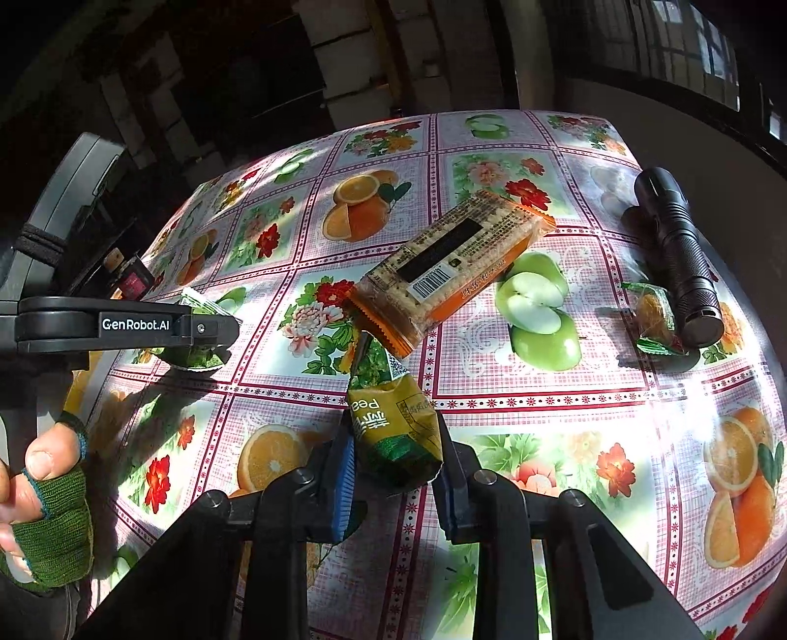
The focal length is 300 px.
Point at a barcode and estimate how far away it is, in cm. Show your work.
Location: (422, 287)
Edges: (413, 295), (449, 266)
Apparent span = sqrt((449 - 413)^2 + (295 - 266)^2) = 46 px
Real span: about 2.7 cm
Distance from the camera = focal length * real span / apparent span = 300 * 2.7 / 46 = 17.6 cm
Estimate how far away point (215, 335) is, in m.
0.166
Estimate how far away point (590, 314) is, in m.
0.151
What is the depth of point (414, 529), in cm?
10.8
